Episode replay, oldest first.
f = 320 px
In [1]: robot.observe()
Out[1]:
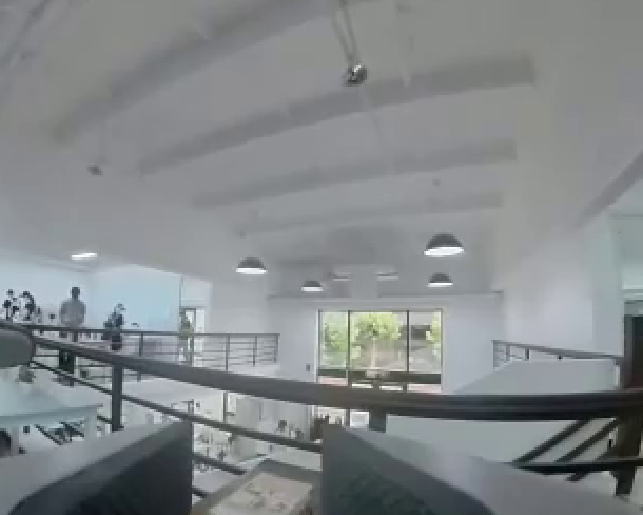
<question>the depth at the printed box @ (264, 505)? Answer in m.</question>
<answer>0.68 m</answer>
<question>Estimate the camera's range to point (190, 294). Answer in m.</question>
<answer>6.21 m</answer>
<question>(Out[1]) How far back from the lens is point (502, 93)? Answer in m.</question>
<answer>3.41 m</answer>
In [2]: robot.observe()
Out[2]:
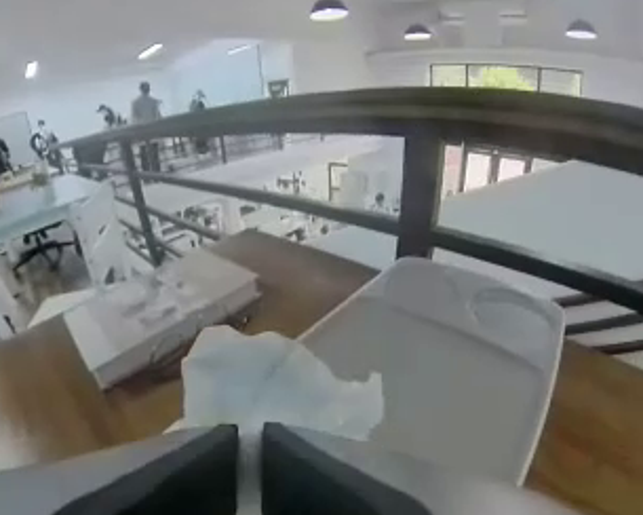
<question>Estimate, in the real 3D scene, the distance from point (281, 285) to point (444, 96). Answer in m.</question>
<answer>0.39 m</answer>
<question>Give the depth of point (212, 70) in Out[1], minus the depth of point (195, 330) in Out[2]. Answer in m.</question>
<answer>2.60 m</answer>
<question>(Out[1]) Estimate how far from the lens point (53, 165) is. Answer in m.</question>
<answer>3.96 m</answer>
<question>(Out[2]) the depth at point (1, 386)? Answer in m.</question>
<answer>0.29 m</answer>
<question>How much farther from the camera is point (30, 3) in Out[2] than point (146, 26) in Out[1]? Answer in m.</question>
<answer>0.60 m</answer>
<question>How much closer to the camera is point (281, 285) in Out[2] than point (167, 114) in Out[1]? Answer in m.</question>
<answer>3.07 m</answer>
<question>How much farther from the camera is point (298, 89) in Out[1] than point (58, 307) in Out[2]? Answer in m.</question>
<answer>2.50 m</answer>
